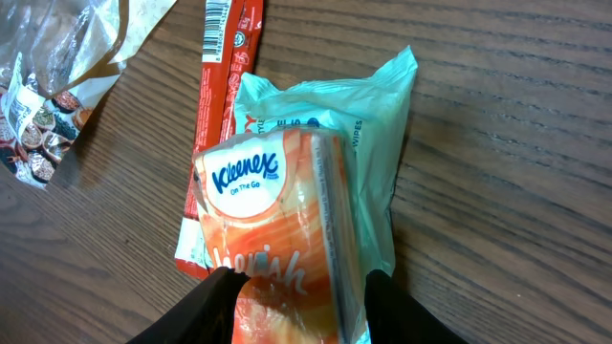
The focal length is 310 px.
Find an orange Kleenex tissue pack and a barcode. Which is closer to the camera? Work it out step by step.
Orange Kleenex tissue pack: pixel (273, 176), depth ≈ 9.6 cm
Barcode: pixel (215, 33), depth ≈ 15.5 cm
Depths: 9.6 < 15.5
Closer to the camera: orange Kleenex tissue pack
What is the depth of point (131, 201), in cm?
19.8
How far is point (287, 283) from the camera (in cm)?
9.6
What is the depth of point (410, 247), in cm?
13.3
